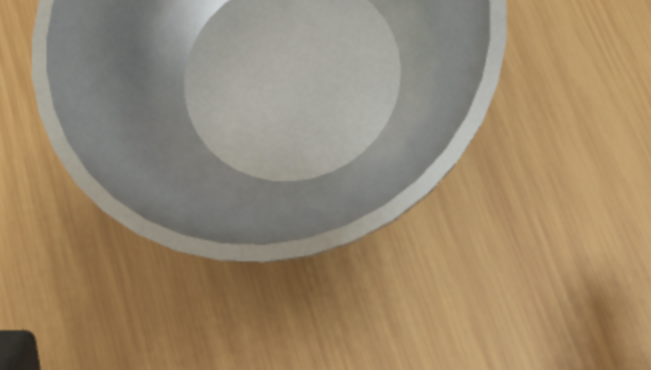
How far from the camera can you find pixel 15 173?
8.09 inches

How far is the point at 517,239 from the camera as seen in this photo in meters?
0.184

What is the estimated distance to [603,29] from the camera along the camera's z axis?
19.3cm

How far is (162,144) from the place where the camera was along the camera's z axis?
19.2cm

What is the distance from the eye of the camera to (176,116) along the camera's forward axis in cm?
19.7

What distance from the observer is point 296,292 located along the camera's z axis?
0.189 m

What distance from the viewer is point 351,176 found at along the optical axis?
7.34 inches
